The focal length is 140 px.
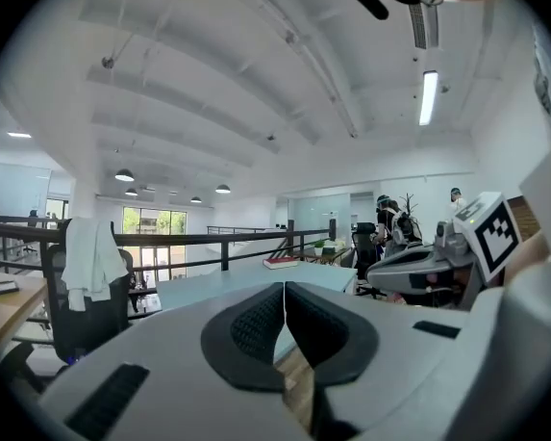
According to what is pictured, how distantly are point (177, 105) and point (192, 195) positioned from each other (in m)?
4.10

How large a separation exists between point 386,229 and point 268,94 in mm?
3175

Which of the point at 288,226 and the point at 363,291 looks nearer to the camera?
the point at 363,291

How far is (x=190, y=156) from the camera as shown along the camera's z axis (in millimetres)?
4426

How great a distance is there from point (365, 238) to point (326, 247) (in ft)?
2.48

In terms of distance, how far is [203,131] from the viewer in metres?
3.51

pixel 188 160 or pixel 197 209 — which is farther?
pixel 197 209

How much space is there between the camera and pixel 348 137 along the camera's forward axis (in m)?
3.38

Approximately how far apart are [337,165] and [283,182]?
6.064ft

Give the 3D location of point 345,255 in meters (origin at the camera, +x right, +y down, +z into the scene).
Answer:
(0.975, 0.500, 1.870)

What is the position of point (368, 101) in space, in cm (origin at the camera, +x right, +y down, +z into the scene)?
(187.0, -241.2, 206.7)

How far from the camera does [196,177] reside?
5623 mm

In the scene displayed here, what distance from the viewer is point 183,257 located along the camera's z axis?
5.53m

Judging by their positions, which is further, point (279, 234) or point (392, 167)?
point (392, 167)

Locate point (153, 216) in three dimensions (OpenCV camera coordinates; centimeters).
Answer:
(-479.4, -12.3, 478.5)

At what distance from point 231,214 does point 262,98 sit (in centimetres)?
490.1

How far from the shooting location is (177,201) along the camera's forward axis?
5437 mm

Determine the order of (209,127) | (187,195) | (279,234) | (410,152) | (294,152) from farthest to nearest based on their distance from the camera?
(187,195)
(294,152)
(209,127)
(410,152)
(279,234)

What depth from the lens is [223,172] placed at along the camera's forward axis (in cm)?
575.7

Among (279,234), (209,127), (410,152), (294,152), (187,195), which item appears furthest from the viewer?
(187,195)

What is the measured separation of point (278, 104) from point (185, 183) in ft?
16.28

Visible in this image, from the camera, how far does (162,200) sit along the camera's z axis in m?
5.00

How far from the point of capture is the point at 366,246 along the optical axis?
199.0 centimetres
